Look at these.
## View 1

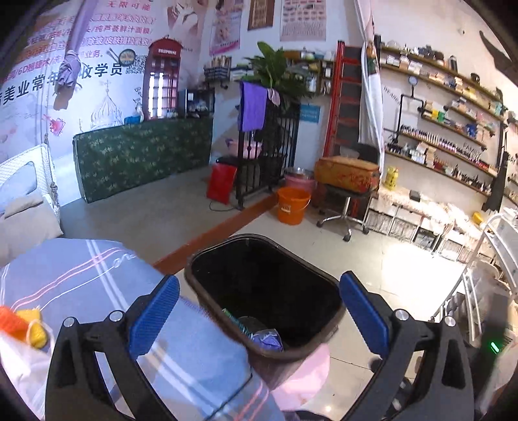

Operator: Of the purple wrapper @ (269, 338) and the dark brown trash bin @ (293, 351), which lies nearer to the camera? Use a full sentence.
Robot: Weighing the purple wrapper @ (269, 338) against the dark brown trash bin @ (293, 351) for camera distance, the nearer is the dark brown trash bin.
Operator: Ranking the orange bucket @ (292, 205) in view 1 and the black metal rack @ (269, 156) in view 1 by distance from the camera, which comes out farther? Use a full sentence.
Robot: When the orange bucket @ (292, 205) in view 1 and the black metal rack @ (269, 156) in view 1 are compared by camera distance, the farther is the black metal rack.
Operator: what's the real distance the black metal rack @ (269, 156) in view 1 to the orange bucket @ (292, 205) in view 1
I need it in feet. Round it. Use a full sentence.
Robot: The black metal rack @ (269, 156) in view 1 and the orange bucket @ (292, 205) in view 1 sit about 2 feet from each other.
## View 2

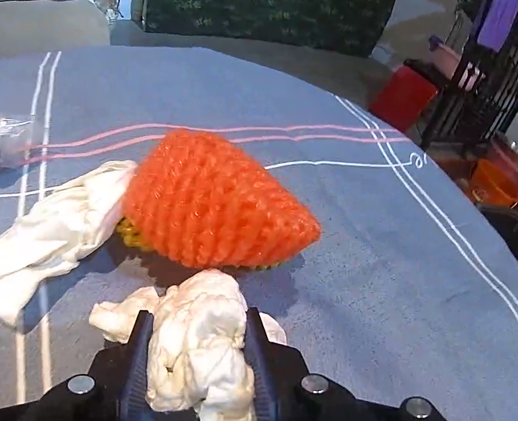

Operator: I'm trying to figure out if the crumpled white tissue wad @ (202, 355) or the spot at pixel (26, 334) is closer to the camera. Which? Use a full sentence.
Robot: Of the crumpled white tissue wad @ (202, 355) and the spot at pixel (26, 334), the shallower in depth is the crumpled white tissue wad @ (202, 355).
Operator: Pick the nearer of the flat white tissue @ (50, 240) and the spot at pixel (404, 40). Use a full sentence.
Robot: Of the spot at pixel (404, 40) and the flat white tissue @ (50, 240), the one nearer the lens is the flat white tissue @ (50, 240).
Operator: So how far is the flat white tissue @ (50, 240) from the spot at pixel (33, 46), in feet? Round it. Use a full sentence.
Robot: The distance of the flat white tissue @ (50, 240) from the spot at pixel (33, 46) is about 4 feet.
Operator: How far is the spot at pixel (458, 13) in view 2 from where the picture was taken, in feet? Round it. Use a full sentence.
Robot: The camera sees the spot at pixel (458, 13) in view 2 at a depth of 6 feet.
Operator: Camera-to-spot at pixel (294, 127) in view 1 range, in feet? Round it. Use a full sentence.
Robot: In camera coordinates, the spot at pixel (294, 127) in view 1 has a depth of 7 feet.
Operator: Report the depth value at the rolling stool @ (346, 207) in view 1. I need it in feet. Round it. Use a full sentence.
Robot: The distance between the lens and the rolling stool @ (346, 207) in view 1 is 6 feet.
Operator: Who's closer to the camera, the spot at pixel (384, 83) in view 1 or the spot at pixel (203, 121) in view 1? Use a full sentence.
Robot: For the spot at pixel (384, 83) in view 1 versus the spot at pixel (203, 121) in view 1, closer to the camera is the spot at pixel (384, 83) in view 1.
